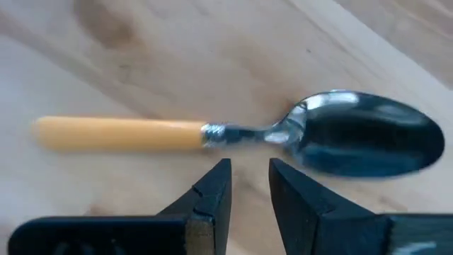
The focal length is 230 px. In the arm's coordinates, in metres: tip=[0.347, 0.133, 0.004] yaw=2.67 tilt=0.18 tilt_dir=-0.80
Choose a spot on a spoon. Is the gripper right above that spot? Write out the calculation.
Spoon: pixel (247, 134)
Where the gripper would land: (255, 157)
Offset right in the picture ≈ -0.004 m
Offset up in the picture ≈ 0.012 m
Picture right, in the arm's axes = (cos(yaw), sin(yaw)) = (cos(2.67), sin(2.67)) = (-0.891, 0.454)
Picture up, in the arm's axes = (-sin(yaw), cos(yaw)) = (-0.454, -0.891)
Move = offset right · picture right + offset up · picture up = -0.004 · (-0.891, 0.454) + 0.012 · (-0.454, -0.891) = (-0.002, -0.013) m
Goal = tip + move = (0.347, 0.133) + (-0.002, -0.013) = (0.345, 0.120) m
Length of the move = √((-0.002)² + (-0.013)²) = 0.013 m
Lined up (within 0.02 m)? 0.013 < 0.02, so yes
